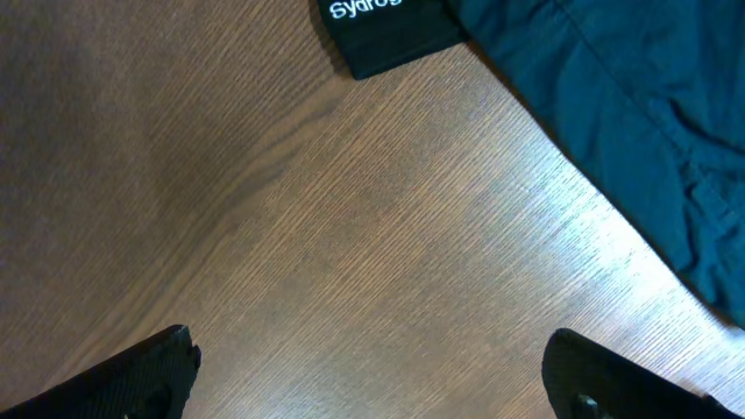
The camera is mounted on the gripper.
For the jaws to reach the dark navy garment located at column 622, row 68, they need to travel 143 mm to the right, 55 mm up and 155 mm forward.
